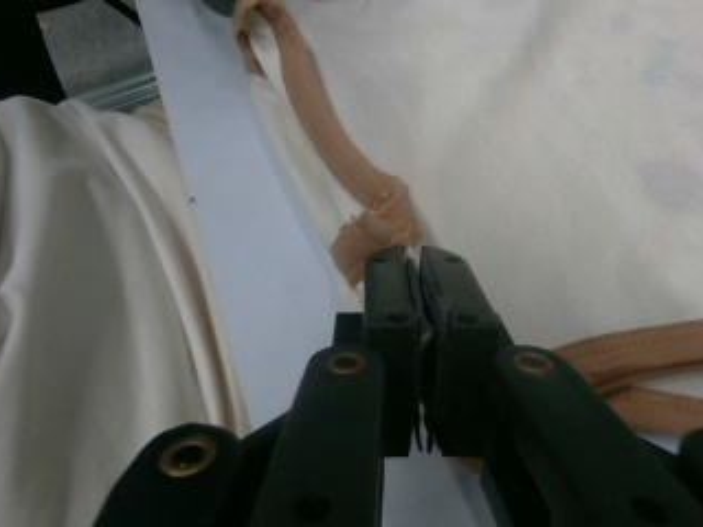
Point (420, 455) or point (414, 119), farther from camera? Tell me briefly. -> Point (414, 119), I'd say.
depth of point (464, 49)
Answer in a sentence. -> It's 19.9 cm away.
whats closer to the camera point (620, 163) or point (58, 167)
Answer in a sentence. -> The nearer one is point (620, 163).
